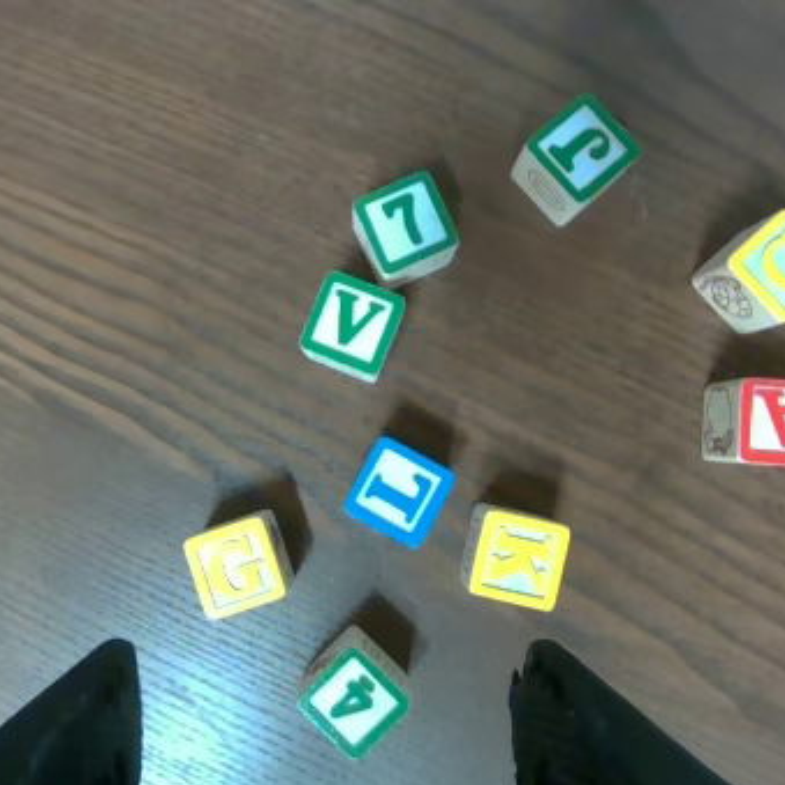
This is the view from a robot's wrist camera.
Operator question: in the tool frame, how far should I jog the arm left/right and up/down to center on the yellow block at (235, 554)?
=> left by 0.030 m; down by 0.088 m
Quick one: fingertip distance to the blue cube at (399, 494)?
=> 0.169 m
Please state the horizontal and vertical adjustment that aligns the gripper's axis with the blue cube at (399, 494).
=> right by 0.028 m; down by 0.067 m
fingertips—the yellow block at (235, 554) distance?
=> 0.173 m
